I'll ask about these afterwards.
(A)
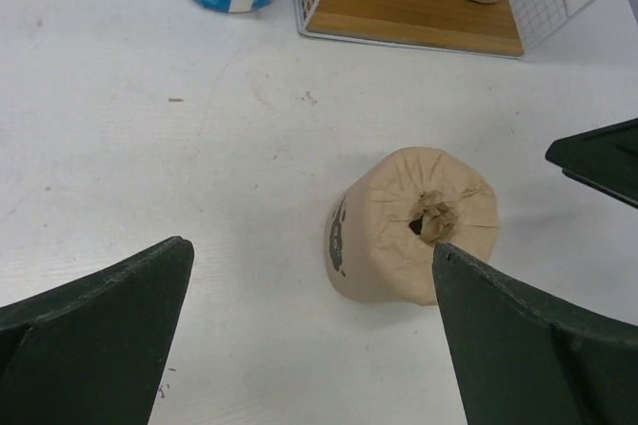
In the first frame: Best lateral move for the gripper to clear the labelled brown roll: left.
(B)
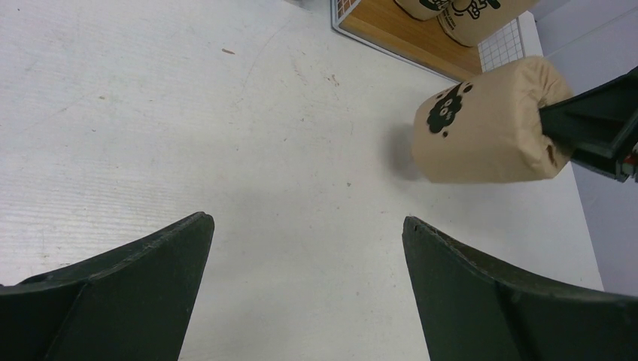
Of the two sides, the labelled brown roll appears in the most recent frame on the right.
